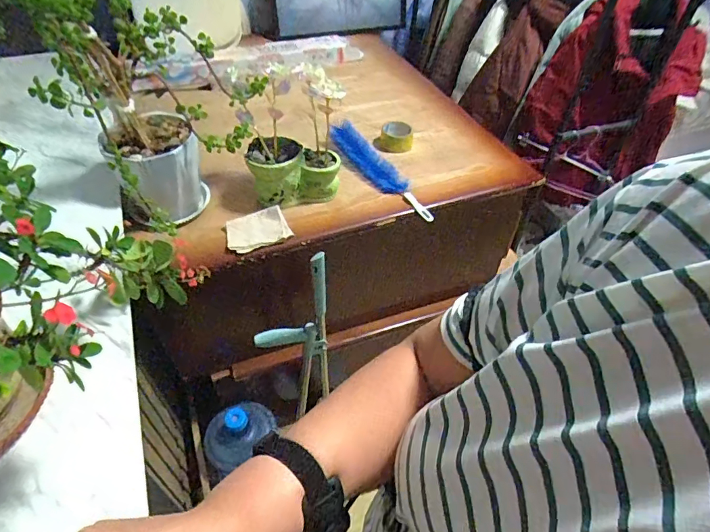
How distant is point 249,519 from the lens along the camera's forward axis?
0.29 meters

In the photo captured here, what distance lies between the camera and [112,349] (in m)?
0.65

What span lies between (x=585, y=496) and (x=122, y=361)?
2.034 ft

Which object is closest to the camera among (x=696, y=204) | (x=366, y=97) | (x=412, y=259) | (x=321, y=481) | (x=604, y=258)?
(x=696, y=204)

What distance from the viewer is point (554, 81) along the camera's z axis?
1.15 meters

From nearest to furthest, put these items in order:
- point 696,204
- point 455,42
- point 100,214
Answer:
point 696,204
point 100,214
point 455,42

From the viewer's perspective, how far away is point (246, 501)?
29.6cm

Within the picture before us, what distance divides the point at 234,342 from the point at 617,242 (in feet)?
3.33

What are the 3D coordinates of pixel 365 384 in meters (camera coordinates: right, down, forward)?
(0.009, 0.102, 0.386)

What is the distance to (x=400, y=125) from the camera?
1.18 m

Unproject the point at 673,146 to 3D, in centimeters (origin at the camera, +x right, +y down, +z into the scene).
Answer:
(159.5, -60.2, 224.9)

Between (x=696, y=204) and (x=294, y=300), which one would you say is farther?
(x=294, y=300)

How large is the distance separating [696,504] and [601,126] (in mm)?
1342

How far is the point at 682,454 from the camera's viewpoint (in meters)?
0.18

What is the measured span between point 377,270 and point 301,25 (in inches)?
41.97

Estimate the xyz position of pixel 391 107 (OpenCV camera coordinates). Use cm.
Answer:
(10.8, -47.4, 134.0)

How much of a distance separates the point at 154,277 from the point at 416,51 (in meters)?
1.77

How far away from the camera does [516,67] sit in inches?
59.31

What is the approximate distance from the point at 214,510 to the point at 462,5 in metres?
1.58

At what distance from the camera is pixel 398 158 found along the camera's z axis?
112.4 cm

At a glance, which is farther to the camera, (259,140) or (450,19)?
(450,19)

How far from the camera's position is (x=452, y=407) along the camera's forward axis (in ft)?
0.98
